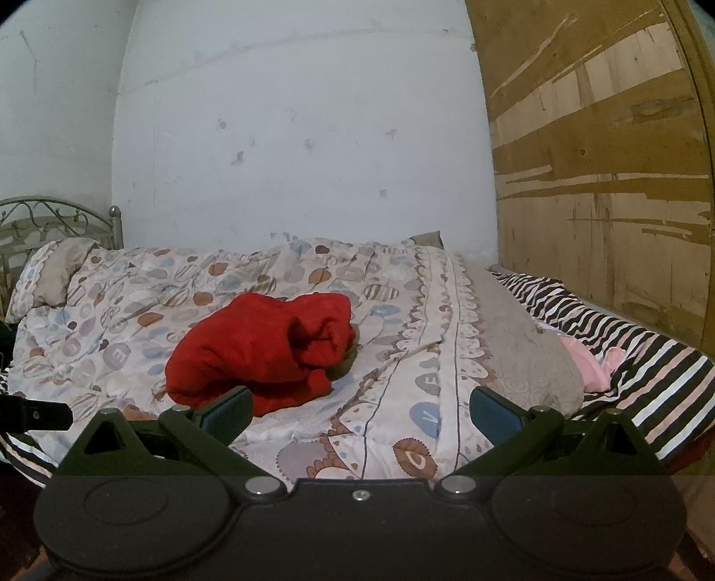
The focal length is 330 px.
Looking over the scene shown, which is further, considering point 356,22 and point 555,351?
point 356,22

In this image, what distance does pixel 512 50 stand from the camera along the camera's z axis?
1.036 m

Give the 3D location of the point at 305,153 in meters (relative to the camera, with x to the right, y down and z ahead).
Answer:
(-0.299, -0.833, 1.644)

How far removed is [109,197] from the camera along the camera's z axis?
1667 mm

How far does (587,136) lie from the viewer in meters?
0.746

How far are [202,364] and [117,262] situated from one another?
92.7 centimetres

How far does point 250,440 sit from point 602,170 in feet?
3.471

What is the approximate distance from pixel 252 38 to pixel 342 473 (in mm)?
2242

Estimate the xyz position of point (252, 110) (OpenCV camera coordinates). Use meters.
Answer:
(-0.617, -1.122, 1.582)

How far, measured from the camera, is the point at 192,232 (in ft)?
5.781

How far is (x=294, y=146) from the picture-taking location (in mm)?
1637

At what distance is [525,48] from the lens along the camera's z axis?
36.68 inches

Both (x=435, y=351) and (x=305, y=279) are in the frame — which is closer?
(x=435, y=351)

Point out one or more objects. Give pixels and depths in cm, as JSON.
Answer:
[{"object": "striped sheet", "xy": [626, 340], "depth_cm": 40.3}]

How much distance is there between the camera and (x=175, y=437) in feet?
0.235

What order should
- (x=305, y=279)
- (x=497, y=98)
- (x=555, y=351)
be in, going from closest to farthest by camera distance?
(x=555, y=351)
(x=305, y=279)
(x=497, y=98)

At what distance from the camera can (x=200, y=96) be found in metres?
1.552

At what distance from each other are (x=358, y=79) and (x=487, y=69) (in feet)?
2.340
